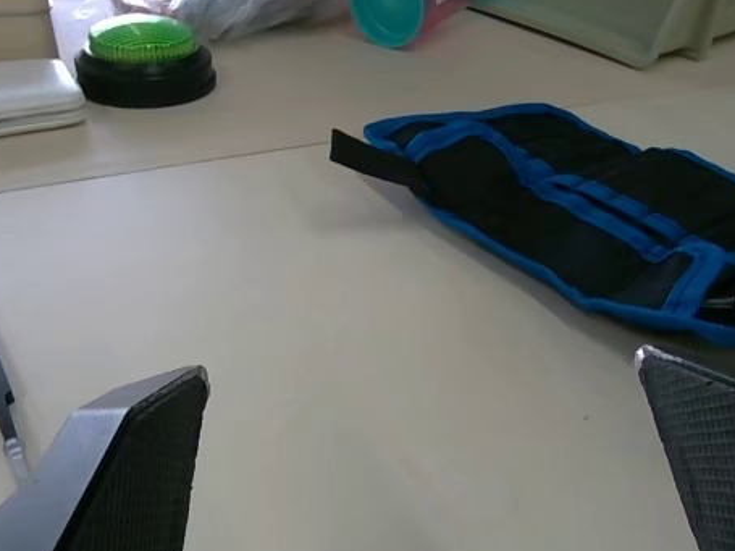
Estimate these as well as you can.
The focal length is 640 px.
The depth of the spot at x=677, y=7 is 48.4 cm.
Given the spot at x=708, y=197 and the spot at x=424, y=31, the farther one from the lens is the spot at x=424, y=31.
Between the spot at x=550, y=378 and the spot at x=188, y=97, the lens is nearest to the spot at x=550, y=378.
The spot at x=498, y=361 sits 22.6 cm from the camera.
